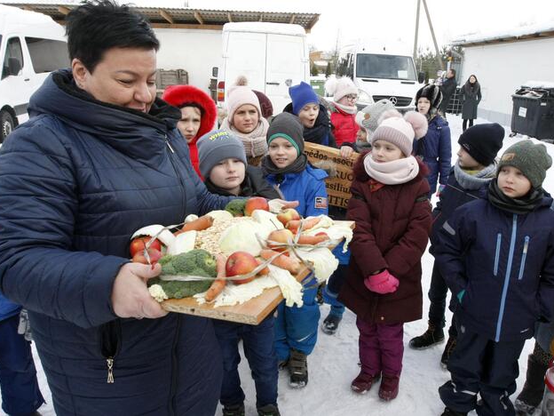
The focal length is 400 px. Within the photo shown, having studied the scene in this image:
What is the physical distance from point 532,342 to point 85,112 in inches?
139

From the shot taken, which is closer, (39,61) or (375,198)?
(375,198)

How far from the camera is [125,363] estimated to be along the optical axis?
1359mm

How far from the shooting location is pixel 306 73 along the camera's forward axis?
8742mm

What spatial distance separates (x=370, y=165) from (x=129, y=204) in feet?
5.48

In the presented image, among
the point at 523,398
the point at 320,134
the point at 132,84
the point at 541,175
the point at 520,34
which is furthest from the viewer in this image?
the point at 520,34

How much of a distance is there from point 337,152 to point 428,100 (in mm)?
2666

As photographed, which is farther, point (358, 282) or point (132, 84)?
point (358, 282)

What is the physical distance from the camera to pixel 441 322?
125 inches

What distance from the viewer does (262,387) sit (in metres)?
2.45

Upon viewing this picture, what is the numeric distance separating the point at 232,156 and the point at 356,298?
4.08ft

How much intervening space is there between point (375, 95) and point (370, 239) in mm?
9347

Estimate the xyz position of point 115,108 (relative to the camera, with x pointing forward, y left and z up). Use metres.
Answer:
(1.22, 0.47, 0.29)

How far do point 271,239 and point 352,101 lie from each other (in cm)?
389

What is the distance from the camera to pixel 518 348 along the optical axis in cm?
223

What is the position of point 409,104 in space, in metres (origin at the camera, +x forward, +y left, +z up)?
(11.07, -3.73, 2.90)

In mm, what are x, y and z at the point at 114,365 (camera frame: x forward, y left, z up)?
(1348, 526, -515)

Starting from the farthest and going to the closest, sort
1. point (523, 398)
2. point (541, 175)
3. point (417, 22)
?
point (417, 22) > point (523, 398) > point (541, 175)

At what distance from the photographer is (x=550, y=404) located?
2.06 metres

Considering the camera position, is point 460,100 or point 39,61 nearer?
point 39,61

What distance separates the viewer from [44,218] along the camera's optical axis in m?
1.07

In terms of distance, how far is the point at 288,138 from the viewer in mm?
2732

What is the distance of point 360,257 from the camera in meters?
2.43
